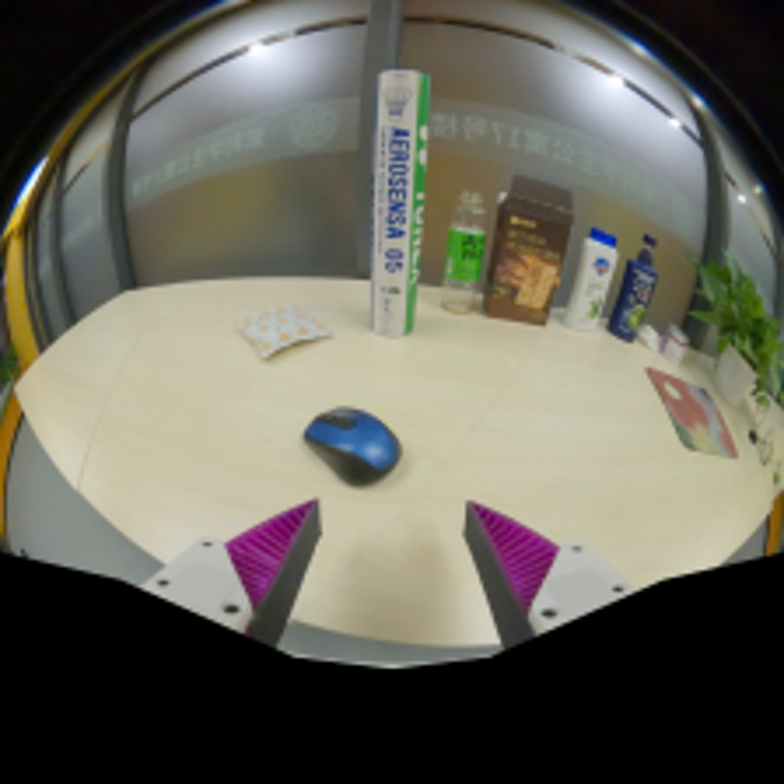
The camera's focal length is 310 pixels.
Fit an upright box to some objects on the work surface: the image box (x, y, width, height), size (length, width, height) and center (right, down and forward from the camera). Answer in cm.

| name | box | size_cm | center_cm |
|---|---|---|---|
| blue computer mouse | [304, 406, 98, 80] | [7.8, 5.1, 3.7] | [-3.5, 4.8, 25.8] |

